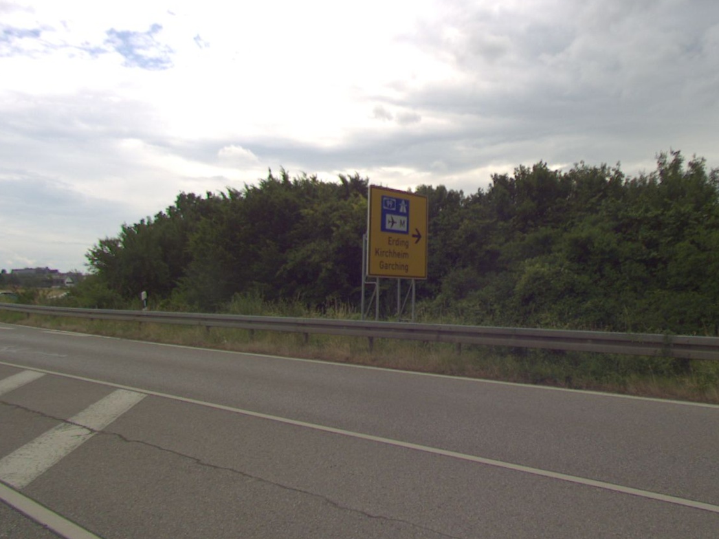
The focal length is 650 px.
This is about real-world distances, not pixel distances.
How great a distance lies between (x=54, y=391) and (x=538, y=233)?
18241 millimetres

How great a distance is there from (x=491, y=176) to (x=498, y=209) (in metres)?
2.27

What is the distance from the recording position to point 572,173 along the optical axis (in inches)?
960

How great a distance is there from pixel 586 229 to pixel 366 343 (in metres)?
11.3

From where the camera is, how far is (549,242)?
2144 cm

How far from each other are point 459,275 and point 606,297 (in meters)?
4.81

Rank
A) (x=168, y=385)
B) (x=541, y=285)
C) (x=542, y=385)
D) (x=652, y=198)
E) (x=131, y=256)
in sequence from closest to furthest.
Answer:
1. (x=542, y=385)
2. (x=168, y=385)
3. (x=541, y=285)
4. (x=652, y=198)
5. (x=131, y=256)

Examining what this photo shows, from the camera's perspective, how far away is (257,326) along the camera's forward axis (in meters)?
15.2

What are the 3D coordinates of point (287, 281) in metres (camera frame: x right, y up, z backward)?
(-3.00, -0.51, -27.59)

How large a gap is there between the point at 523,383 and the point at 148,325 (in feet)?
43.3

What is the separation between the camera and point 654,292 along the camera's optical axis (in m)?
18.5

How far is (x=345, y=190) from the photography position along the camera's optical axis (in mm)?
32684

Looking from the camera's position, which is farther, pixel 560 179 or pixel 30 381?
pixel 560 179

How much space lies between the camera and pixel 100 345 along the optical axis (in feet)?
57.0

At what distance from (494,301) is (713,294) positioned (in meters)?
6.37

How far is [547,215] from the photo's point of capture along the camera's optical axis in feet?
80.3

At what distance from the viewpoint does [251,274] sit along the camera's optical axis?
2759cm

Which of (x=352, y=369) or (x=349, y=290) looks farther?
(x=349, y=290)

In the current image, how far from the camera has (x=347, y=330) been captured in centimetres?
1328

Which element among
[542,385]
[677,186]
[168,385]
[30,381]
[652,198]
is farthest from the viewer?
[652,198]

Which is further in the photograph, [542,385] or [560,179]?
[560,179]

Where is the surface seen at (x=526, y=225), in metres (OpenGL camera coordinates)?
(6.36, 1.63, -24.16)

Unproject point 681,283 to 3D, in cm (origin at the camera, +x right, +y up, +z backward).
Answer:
(911, -37, -1770)
